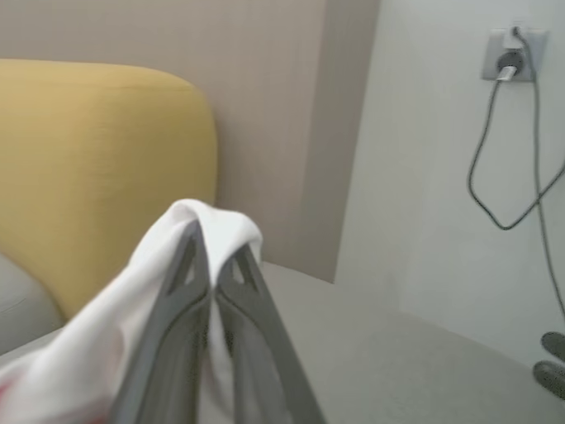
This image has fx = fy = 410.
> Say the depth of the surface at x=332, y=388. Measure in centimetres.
~43.2 centimetres
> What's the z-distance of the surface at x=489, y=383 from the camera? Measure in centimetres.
~49.6 centimetres
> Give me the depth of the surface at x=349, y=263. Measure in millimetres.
~990 millimetres
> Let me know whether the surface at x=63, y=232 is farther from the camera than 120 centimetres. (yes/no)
No
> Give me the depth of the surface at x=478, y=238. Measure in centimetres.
~84.8 centimetres
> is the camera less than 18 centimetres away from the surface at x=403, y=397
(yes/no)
No
